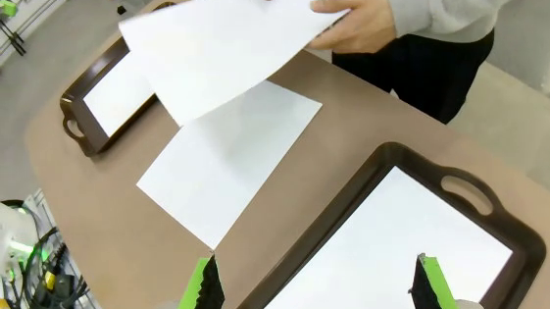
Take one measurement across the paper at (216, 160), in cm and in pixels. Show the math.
Actual size ~ 29.1 cm
Opposite edges: (174, 218), (274, 84)
Size in pixels = sqrt((274 - 174)**2 + (218 - 84)**2) = 167 px
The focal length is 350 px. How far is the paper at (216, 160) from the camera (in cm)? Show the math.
Depth = focal length * actual size / size in pixels = 350 * 29.1 / 167 = 61.0 cm
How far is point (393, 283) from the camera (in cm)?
43.7
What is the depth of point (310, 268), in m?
0.464
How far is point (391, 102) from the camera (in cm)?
57.2
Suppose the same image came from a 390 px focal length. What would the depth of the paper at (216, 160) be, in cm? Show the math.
Depth = focal length * actual size / size in pixels = 390 * 29.1 / 167 = 68.0 cm
